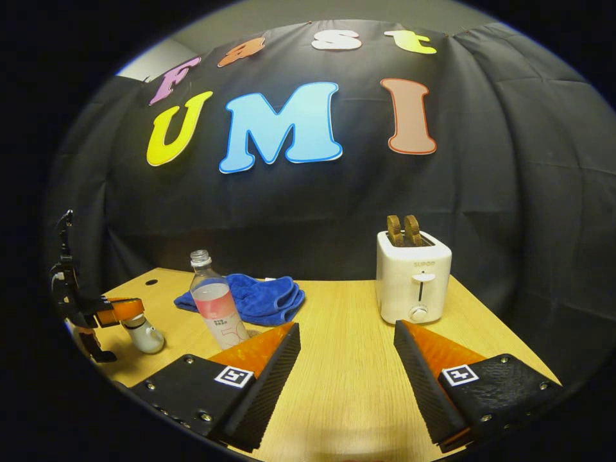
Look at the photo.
<question>Work out how far the spot at (289, 274) is from the camera's viewpoint. In cm, please. No need to be exact.</question>
<answer>61 centimetres</answer>
<question>Camera distance of the spot at (226, 287)? In cm, please. No need to be exact.</question>
<answer>27 centimetres</answer>
<question>The spot at (351, 371) is how far from the camera? In cm, please. No need to be exact.</question>
<answer>22 centimetres</answer>
<question>Taking 30 centimetres as the threshold, is the spot at (319, 186) beyond it from the camera? Write 1 for yes and 0 for no.</question>
<answer>1</answer>
<question>So how far away from us is the spot at (500, 165) in this picture? In cm, please. No need to be exact.</question>
<answer>40 centimetres</answer>
<question>The spot at (353, 111) closer than 99 centimetres to the lens? Write 1 for yes and 0 for no.</question>
<answer>1</answer>
<question>Find the depth of the spot at (371, 221). In cm, please. No need to be exact.</question>
<answer>53 centimetres</answer>
